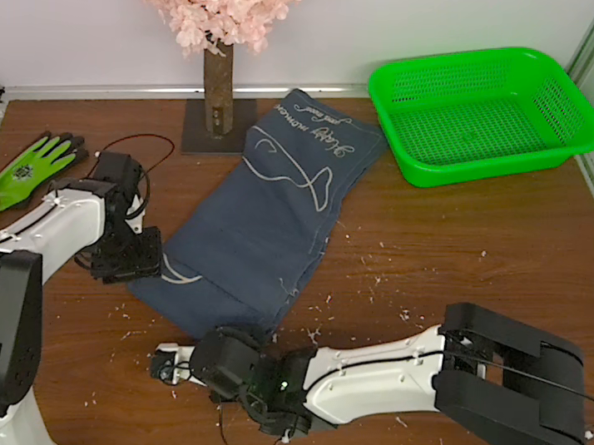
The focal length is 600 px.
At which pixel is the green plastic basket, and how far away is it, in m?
(477, 116), 1.190 m
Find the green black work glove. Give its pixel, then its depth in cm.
(42, 159), 111.5 cm
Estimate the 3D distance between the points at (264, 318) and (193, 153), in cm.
35.5
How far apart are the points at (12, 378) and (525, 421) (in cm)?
40.7
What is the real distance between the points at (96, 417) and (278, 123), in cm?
60.0
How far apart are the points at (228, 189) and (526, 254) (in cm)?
51.0
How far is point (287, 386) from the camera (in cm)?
65.1
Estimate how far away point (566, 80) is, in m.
1.149
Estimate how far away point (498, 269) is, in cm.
97.1
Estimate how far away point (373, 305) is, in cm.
93.5
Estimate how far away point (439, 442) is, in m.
0.812
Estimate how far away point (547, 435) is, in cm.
45.9
